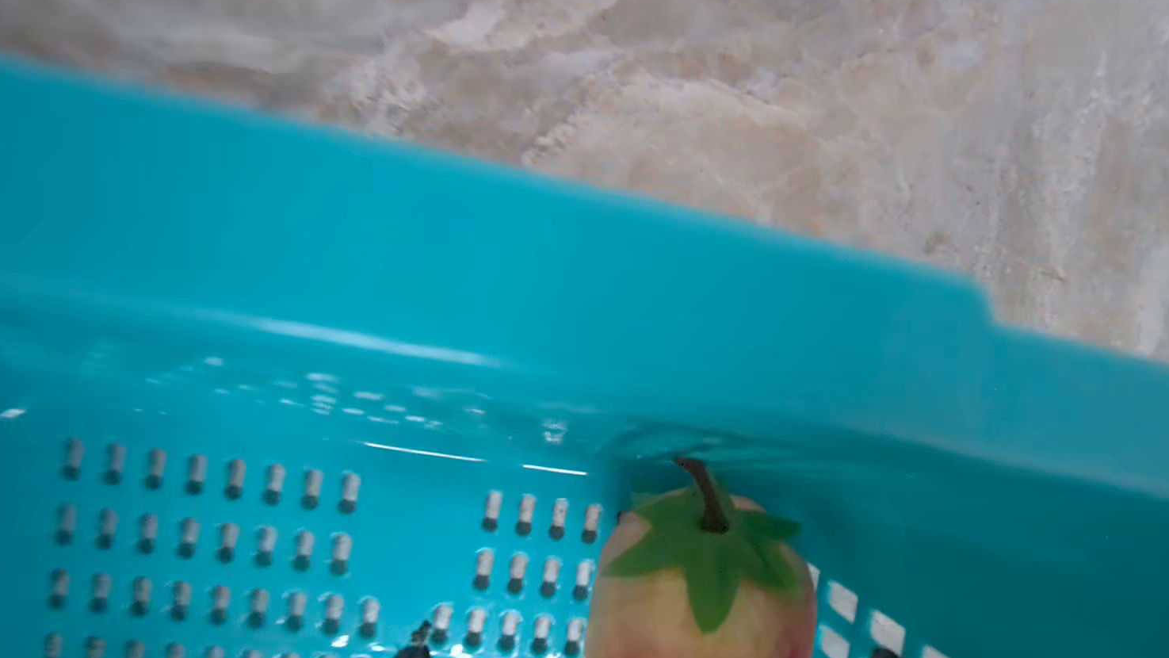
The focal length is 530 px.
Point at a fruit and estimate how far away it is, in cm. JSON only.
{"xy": [701, 655], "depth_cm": 9.8}
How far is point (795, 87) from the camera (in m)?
0.15
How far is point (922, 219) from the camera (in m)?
0.16
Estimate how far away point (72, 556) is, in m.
0.13
